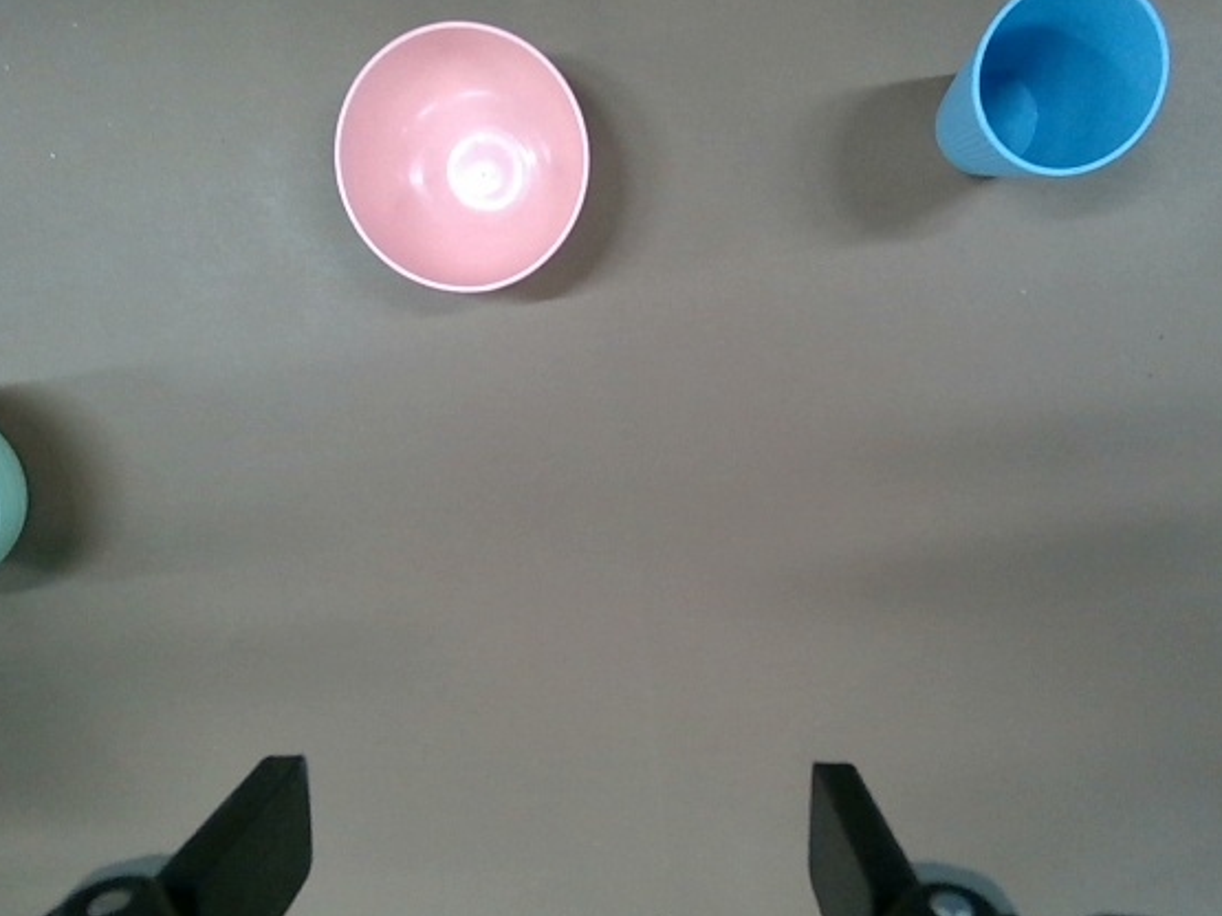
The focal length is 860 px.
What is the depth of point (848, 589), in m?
0.53
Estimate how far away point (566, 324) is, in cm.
51.1
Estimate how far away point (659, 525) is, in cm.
53.0
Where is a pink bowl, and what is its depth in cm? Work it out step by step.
Location: (459, 135)
Opposite edges: (368, 63), (555, 250)
Apparent size = sqrt((555 - 368)^2 + (250 - 63)^2) = 264 px
Physical size: about 13.4 cm
Distance from the camera = focal length * physical size / apparent size = 860 * 13.4 / 264 = 43.7 cm
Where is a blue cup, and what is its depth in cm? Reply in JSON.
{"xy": [1062, 86], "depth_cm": 43.6}
